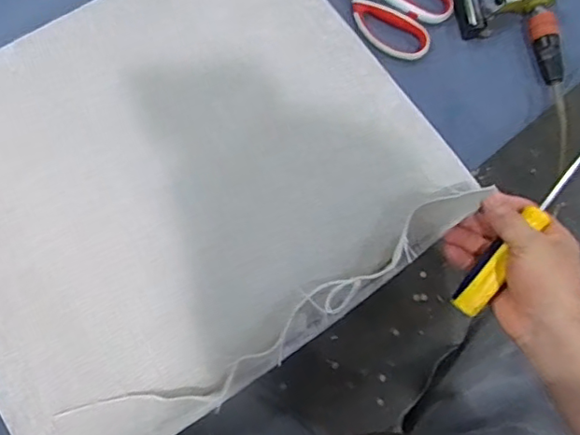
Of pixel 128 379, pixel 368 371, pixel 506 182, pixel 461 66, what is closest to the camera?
pixel 128 379

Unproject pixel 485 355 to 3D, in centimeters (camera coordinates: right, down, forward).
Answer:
(21.9, 15.5, 65.1)

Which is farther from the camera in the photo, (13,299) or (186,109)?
(186,109)

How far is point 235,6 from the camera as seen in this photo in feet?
1.73

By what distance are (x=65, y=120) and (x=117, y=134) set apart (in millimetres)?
47

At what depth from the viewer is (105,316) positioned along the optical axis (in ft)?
1.45

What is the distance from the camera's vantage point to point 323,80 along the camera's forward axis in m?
0.51

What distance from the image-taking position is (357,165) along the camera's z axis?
1.602ft

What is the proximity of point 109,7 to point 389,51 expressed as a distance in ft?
0.93

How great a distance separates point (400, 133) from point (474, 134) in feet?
0.43

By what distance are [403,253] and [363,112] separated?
0.13 metres

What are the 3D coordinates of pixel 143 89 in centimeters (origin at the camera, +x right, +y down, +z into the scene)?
(-13.0, -11.4, 49.5)

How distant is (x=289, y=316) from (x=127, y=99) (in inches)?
9.25

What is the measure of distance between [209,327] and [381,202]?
0.577 ft

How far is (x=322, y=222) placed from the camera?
473 millimetres

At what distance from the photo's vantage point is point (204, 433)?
1.850 feet

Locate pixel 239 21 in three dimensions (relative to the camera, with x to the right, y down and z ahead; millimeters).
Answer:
(-48, -183, 523)

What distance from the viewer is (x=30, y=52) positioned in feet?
1.67

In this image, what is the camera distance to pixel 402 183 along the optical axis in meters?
0.49

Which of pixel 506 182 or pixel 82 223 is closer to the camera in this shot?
pixel 82 223

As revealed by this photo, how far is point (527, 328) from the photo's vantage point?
1.558 ft

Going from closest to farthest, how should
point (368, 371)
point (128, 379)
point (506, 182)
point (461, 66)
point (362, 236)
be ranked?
point (128, 379) < point (362, 236) < point (461, 66) < point (368, 371) < point (506, 182)

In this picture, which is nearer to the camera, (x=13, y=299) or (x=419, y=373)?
(x=13, y=299)
